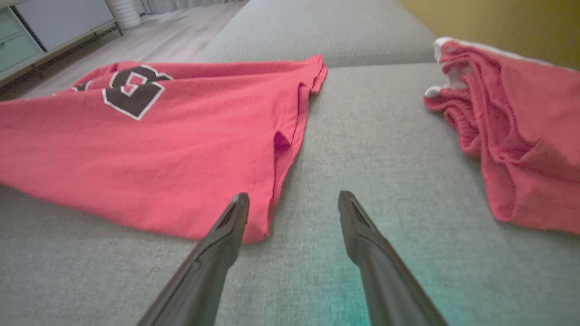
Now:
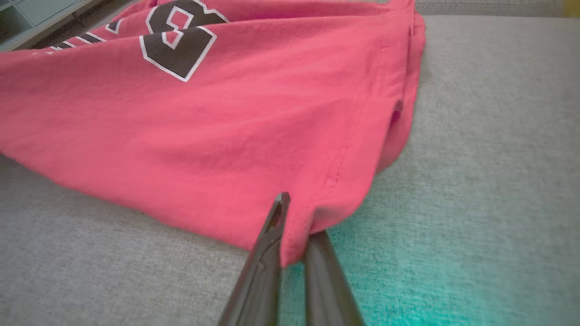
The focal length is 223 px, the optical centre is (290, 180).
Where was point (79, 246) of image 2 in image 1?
[49, 253]
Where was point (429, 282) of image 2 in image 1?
[291, 240]
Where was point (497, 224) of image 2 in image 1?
[338, 202]
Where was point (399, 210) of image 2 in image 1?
[280, 201]
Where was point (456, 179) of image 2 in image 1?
[318, 179]
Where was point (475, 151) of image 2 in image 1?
[333, 160]
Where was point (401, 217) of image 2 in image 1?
[280, 204]
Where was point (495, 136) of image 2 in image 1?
[348, 150]
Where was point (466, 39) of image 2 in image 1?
[347, 86]
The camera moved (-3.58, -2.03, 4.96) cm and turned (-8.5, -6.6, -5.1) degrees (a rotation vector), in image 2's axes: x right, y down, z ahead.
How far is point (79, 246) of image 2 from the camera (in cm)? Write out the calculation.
Match in image 1: (49, 253)
Lens distortion: too large to triangulate
Depth by eye ≈ 10.6 cm
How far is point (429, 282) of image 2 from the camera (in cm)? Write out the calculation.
Match in image 1: (291, 240)
Lens distortion: small
Corrected for the turn = (291, 240) rotated by (8.5, 6.6, 5.1) degrees = (313, 207)
Parallax in x = 313 − 429 = -116 px
Pixels from centre = 313 − 290 = 23 px
Depth = (focal length × move right − pixels from centre × move ahead) ÷ parallax = (223 × (-3.58) − 23 × 4.96) ÷ (-116) = (-798.34 − 114.08) ÷ (-116) = -912.42 ÷ (-116) = 7.9 cm
